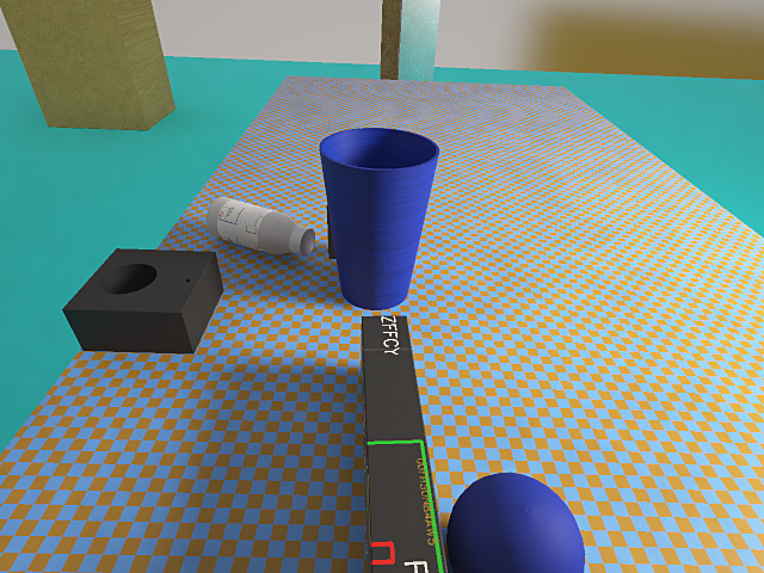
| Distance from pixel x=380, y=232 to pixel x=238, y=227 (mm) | 188 |
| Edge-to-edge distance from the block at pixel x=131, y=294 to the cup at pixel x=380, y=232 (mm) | 109 |
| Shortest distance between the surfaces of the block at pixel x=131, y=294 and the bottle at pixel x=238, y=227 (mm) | 60 |
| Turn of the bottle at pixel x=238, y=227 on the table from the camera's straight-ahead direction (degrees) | 67 |
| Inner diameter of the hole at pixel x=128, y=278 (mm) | 43 |
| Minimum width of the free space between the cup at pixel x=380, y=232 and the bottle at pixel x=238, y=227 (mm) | 47 |
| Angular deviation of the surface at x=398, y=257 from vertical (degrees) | 6 |
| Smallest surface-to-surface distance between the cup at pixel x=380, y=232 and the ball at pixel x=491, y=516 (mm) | 193 |
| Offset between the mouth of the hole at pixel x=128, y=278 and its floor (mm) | 22 |
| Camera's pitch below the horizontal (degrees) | 37 |
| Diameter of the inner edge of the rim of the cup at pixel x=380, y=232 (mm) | 92 |
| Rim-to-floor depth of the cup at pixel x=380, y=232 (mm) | 135 |
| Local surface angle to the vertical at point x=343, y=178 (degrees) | 6 |
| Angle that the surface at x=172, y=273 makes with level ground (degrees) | 0 |
